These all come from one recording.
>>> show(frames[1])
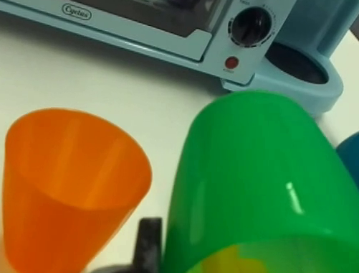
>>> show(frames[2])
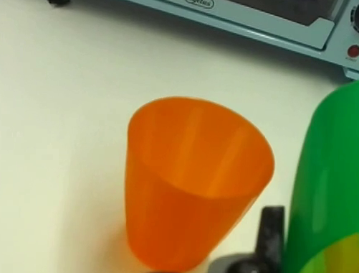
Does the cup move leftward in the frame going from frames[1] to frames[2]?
No
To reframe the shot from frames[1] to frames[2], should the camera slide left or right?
Left
